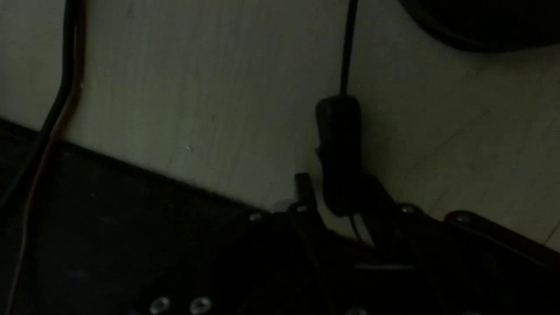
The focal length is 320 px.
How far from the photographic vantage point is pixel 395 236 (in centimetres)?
12.5

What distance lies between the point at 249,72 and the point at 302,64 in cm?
2.5

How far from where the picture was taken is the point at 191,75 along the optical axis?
0.503ft

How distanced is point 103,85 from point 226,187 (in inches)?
3.11

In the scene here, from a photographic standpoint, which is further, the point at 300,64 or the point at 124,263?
the point at 124,263

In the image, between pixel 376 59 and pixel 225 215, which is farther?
pixel 225 215

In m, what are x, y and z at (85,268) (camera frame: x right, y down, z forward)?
(-0.119, 0.067, 0.197)

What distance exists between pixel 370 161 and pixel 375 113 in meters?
0.025

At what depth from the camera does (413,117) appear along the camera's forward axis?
0.157 metres

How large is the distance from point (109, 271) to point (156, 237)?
0.042 m

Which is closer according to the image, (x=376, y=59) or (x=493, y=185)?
(x=376, y=59)

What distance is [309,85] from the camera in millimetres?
153

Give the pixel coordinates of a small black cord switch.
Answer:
[341, 131]

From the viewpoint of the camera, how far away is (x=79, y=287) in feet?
0.666

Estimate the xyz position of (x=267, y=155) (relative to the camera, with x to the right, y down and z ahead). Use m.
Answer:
(-0.007, -0.002, 0.167)

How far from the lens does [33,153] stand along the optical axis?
16.8cm

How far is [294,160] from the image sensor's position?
16.7 cm

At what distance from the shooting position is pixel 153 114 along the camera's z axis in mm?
161
